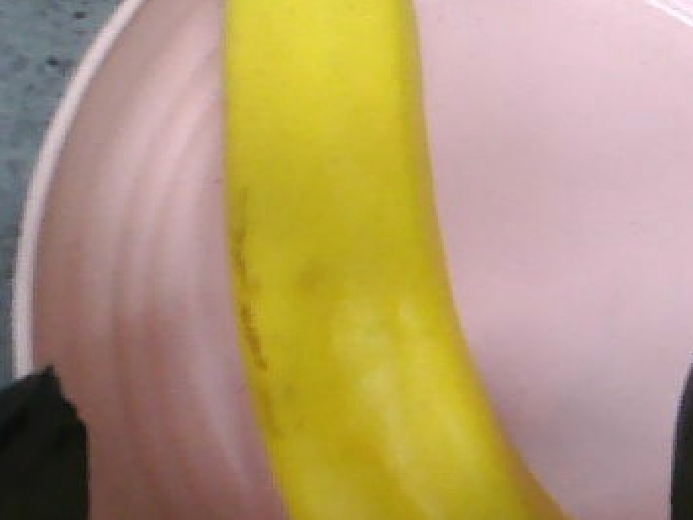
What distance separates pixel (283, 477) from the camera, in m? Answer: I'd say 0.155 m.
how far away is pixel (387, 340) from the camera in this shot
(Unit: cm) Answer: That's 15.1 cm.
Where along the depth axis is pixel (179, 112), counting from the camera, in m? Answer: Somewhere near 0.186 m.
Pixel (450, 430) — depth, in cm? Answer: Roughly 14.9 cm from the viewpoint.
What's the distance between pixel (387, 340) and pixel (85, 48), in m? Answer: Somewhere around 0.102 m.
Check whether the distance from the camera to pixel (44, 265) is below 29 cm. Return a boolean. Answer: True
